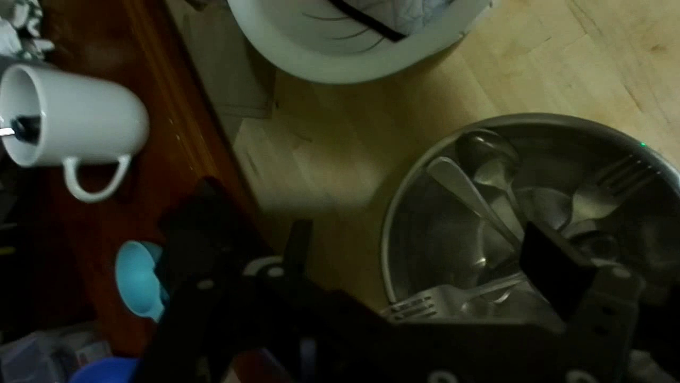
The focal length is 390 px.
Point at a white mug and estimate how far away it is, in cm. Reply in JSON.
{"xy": [90, 115], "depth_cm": 33.9}
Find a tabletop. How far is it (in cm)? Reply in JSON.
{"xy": [595, 68], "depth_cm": 33.2}
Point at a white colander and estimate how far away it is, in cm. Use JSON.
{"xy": [329, 67], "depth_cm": 28.8}
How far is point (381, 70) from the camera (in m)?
0.266
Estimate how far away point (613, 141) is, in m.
0.236
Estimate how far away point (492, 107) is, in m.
0.377
